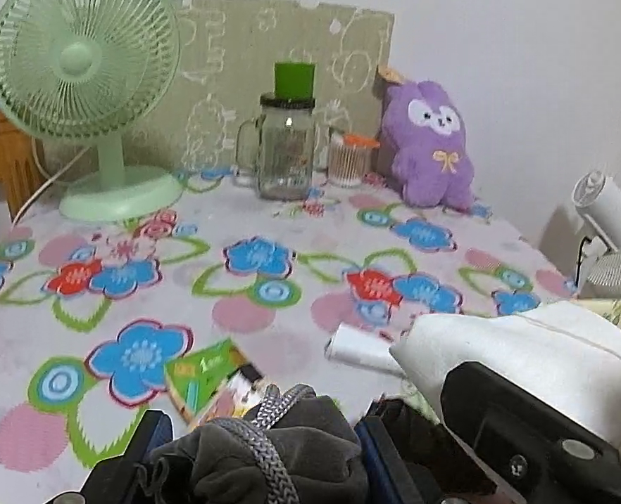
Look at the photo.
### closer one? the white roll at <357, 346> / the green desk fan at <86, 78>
white roll

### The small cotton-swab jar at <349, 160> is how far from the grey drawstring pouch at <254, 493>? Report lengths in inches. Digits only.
24.3

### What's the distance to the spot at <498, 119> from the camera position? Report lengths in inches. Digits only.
29.9

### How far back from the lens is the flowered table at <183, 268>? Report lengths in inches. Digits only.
16.8

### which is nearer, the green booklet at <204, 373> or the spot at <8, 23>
green booklet at <204, 373>

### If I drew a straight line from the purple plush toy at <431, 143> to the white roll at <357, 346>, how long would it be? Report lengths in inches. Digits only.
16.1

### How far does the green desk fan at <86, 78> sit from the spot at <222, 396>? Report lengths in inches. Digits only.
14.2

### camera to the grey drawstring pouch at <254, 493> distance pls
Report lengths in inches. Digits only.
2.9

